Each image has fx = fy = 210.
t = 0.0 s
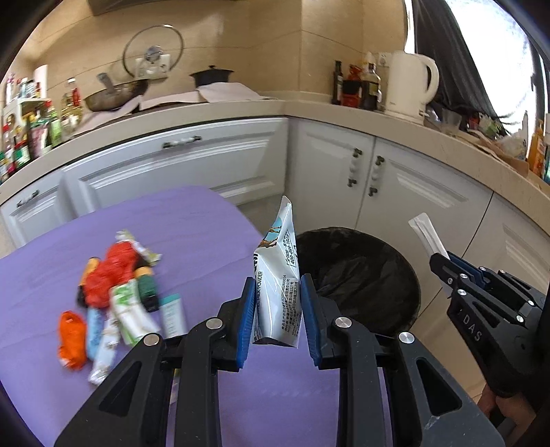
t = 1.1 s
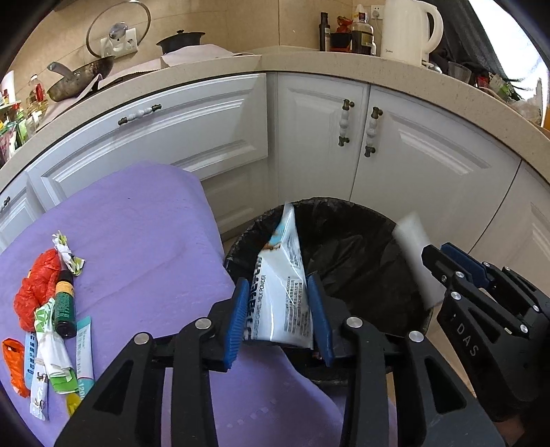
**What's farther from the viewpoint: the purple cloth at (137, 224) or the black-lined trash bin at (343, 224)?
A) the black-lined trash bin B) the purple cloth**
A

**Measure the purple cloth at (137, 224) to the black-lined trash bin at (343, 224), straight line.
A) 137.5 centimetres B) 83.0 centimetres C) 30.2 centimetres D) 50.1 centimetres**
C

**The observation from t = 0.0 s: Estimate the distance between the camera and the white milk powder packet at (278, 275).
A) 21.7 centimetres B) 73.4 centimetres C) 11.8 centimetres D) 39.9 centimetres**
C

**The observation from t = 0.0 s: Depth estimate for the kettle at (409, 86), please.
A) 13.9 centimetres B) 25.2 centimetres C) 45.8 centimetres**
C

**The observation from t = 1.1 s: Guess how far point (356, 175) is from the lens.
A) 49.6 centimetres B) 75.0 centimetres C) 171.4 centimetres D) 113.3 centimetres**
A

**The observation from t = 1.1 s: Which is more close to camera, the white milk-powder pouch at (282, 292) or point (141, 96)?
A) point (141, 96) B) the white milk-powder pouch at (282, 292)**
B

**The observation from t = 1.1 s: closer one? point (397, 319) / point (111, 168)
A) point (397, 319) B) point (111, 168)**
A

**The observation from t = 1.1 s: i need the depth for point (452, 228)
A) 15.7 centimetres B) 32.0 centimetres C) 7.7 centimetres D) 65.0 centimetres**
B

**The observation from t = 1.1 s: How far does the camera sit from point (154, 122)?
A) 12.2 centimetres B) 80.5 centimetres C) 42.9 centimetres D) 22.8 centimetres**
C

